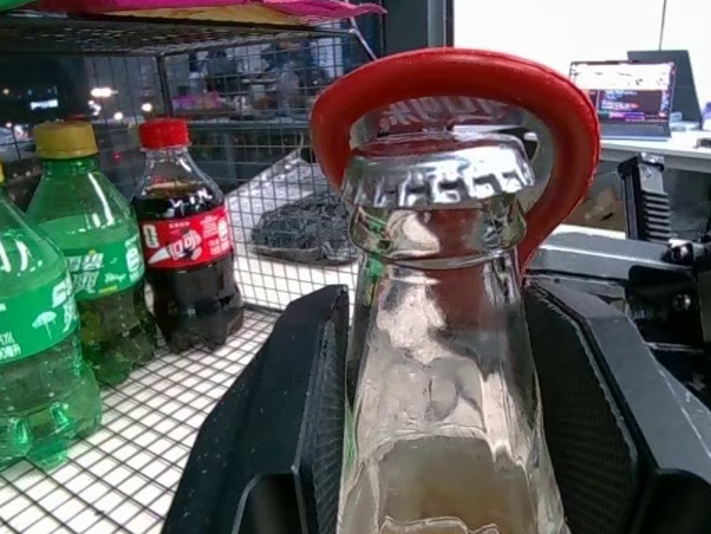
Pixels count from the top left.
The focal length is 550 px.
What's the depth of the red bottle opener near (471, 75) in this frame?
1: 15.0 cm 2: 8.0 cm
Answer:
2
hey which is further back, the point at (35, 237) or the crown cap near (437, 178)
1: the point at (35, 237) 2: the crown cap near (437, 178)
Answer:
1
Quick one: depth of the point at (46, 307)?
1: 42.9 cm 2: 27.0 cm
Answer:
2
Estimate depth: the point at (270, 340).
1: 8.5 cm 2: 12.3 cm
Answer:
1
